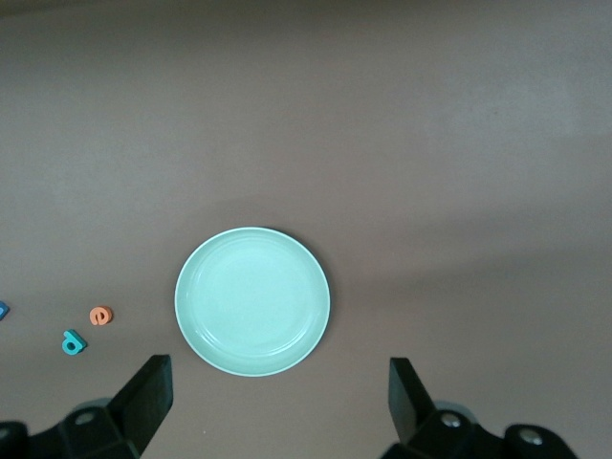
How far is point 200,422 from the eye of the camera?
20.49 inches

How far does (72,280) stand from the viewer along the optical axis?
1.619 ft

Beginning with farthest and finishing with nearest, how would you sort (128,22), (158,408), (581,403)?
(581,403), (128,22), (158,408)

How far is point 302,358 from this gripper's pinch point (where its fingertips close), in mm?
340

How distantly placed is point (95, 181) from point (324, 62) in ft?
1.089

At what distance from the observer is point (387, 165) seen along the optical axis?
0.478 m

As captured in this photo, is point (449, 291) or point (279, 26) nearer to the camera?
point (279, 26)

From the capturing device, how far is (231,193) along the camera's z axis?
48.1 centimetres

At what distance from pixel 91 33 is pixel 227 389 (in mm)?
496

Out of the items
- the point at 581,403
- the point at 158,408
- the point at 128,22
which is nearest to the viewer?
the point at 158,408

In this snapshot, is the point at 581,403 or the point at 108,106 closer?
the point at 108,106

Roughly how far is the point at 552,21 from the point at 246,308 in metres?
0.535

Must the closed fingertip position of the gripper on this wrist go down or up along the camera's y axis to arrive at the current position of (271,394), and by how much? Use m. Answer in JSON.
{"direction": "down", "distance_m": 0.169}

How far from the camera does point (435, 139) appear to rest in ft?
1.557

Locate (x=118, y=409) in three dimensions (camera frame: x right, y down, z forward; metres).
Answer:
(-0.059, 0.055, 0.113)

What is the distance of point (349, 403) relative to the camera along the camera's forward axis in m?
0.518

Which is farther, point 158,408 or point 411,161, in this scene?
point 411,161

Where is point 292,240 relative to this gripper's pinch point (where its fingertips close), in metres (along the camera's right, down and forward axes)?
(-0.010, -0.048, 0.303)

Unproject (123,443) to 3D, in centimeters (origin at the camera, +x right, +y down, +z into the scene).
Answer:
(-4.6, 5.3, 9.1)

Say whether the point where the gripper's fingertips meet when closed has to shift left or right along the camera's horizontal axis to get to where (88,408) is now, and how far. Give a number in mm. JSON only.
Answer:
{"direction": "left", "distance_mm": 54}

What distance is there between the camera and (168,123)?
1.540ft

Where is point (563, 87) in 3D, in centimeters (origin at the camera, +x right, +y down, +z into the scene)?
(32.6, -18.4, 46.8)

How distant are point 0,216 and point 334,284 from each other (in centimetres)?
44.9

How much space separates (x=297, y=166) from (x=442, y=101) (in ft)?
0.662

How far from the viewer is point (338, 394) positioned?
0.516m

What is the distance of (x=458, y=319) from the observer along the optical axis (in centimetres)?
50.4

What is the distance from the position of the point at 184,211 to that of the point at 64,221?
16.0 centimetres
